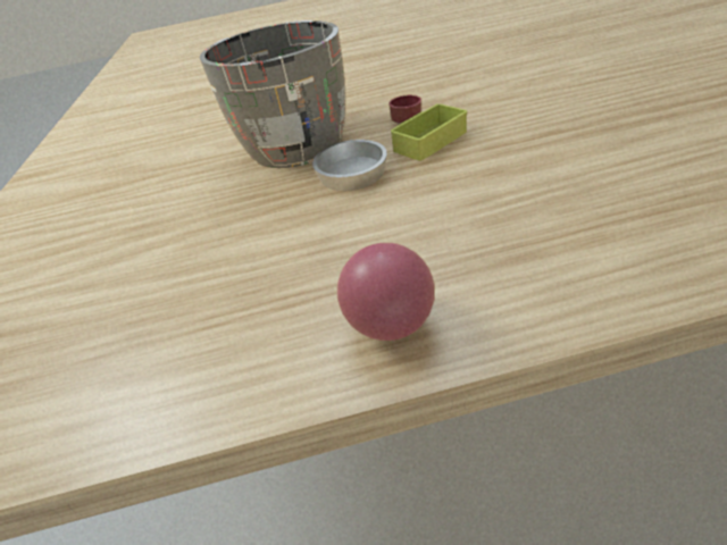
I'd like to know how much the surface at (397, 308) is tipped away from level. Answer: Approximately 66°.
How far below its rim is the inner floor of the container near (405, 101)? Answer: Approximately 1.5 cm.
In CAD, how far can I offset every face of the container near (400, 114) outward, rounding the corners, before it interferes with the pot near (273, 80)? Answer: Approximately 5.1 cm.
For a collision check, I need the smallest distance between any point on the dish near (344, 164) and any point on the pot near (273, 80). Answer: Approximately 0.9 cm.
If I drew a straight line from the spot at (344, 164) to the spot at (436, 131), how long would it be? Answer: Approximately 9.3 cm.
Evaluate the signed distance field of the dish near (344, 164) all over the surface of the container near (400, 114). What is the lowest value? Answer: Approximately 7.4 cm.
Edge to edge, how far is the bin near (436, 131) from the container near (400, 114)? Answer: Approximately 2.5 cm.
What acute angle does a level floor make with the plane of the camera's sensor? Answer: Approximately 48°.
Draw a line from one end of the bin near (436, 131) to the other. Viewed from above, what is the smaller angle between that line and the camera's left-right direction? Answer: Approximately 43°.
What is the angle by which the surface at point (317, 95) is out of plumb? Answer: Approximately 4°.
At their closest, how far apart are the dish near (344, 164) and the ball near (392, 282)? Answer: Approximately 13.2 cm.
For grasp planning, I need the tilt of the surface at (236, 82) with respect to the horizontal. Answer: Approximately 89°.
